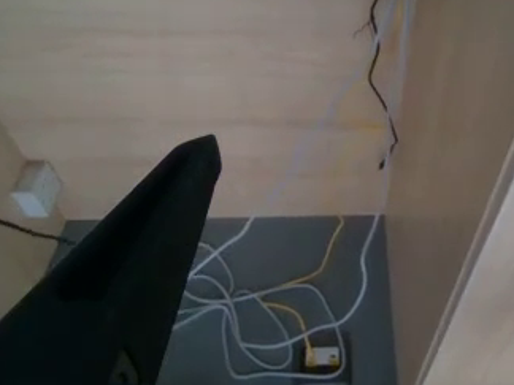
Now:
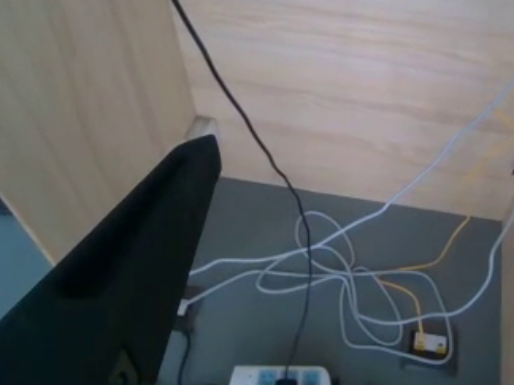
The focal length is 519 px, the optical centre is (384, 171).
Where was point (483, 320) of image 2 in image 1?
[373, 322]
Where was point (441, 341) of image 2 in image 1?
[333, 352]
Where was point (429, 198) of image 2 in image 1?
[306, 205]
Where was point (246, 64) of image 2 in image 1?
[66, 98]
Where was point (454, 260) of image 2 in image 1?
[339, 265]
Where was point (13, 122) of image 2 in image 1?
out of view
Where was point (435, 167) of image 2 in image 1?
[302, 174]
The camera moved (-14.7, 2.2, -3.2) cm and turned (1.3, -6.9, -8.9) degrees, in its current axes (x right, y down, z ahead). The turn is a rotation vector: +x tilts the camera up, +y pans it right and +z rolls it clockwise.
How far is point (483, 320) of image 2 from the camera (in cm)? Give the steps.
Same point in image 1: (373, 322)
Lens distortion: small
Without the rotation = (373, 322) rotated by (-1.3, 6.9, 8.9) degrees = (411, 336)
Parallax in x = 411 - 483 = -72 px
Pixels from centre = 411 - 384 = 27 px
Depth = (focal length × move right - pixels from centre × move ahead) / parallax = (519 × (-14.7) - 27 × (-3.2)) / (-72) = (-7629.3 - (-86.4)) / (-72) = -7542.9 / (-72) = 104.8 cm
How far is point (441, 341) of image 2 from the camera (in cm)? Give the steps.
Same point in image 1: (333, 352)
Lens distortion: small
Without the rotation = (333, 352) rotated by (-1.3, 6.9, 8.9) degrees = (367, 359)
Parallax in x = 367 - 441 = -74 px
Pixels from centre = 367 - 384 = -17 px
Depth = (focal length × move right - pixels from centre × move ahead) / parallax = (519 × (-14.7) - (-17) × (-3.2)) / (-74) = (-7629.3 - 54.4) / (-74) = -7683.7 / (-74) = 103.8 cm
